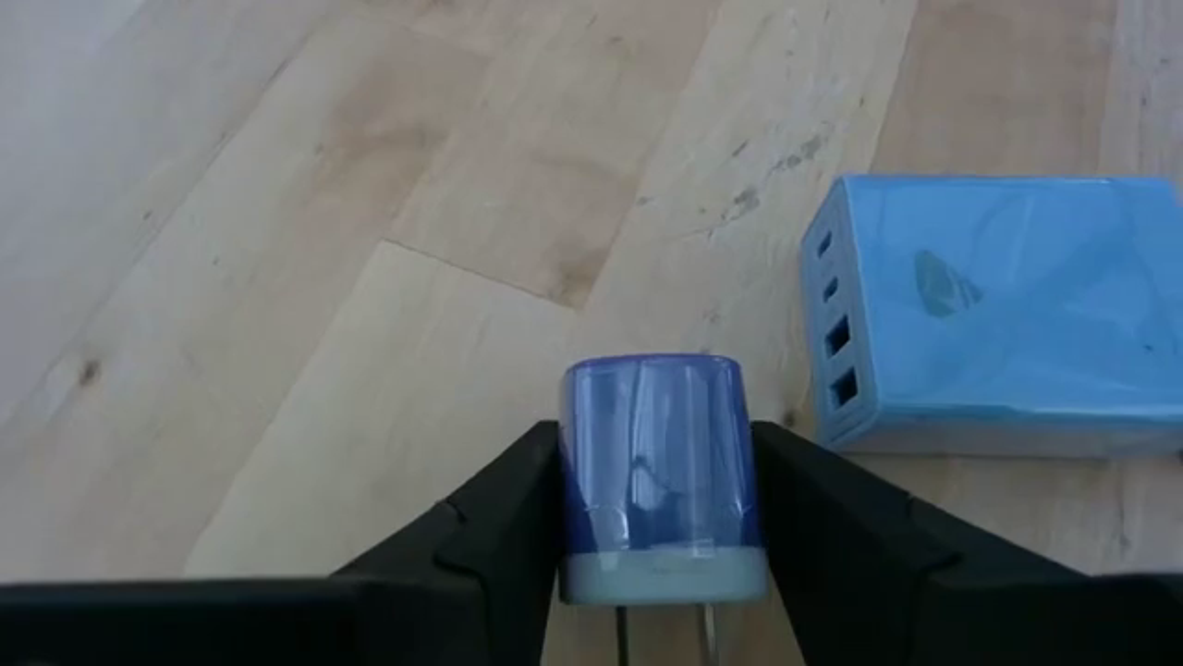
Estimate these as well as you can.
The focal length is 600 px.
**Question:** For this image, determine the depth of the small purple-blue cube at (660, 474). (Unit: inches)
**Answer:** Approximately 3.1 in.

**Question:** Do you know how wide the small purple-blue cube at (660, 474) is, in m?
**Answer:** Approximately 0.026 m.

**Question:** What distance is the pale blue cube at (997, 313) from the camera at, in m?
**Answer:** Approximately 0.087 m.

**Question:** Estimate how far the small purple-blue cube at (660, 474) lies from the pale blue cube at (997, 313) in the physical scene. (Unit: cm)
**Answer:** Approximately 5.6 cm.

